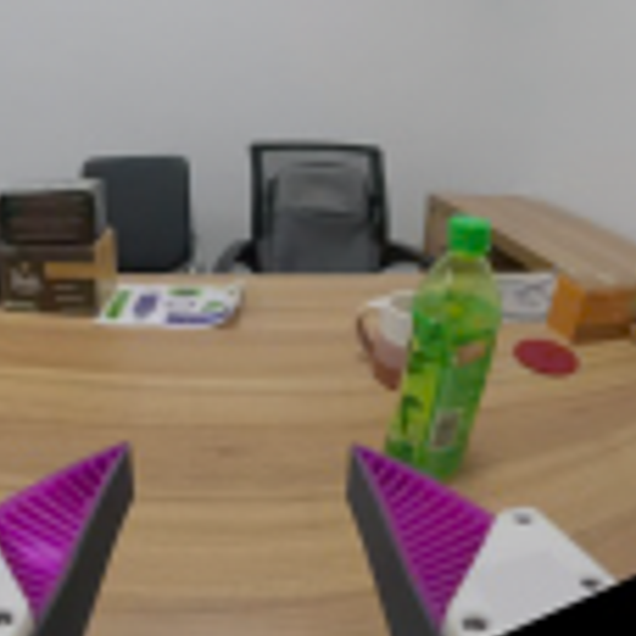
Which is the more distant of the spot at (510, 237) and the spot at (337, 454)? the spot at (510, 237)
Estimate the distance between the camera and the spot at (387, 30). 161.2cm
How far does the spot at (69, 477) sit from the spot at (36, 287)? 54.9cm
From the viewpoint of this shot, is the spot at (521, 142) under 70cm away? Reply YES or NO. NO
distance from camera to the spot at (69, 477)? 11.3cm
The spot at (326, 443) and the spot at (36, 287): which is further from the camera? the spot at (36, 287)
